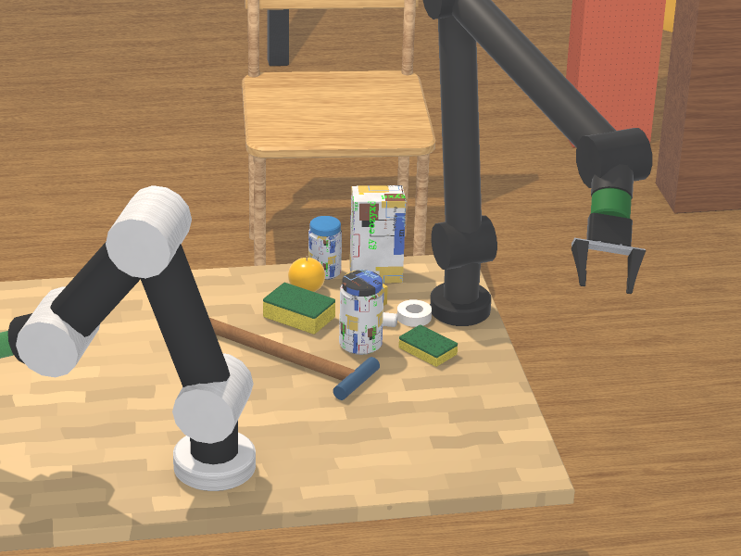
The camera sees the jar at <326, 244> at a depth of 359 cm.
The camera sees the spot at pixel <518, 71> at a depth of 319 cm.
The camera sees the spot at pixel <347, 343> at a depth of 341 cm.
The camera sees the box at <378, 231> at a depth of 357 cm.
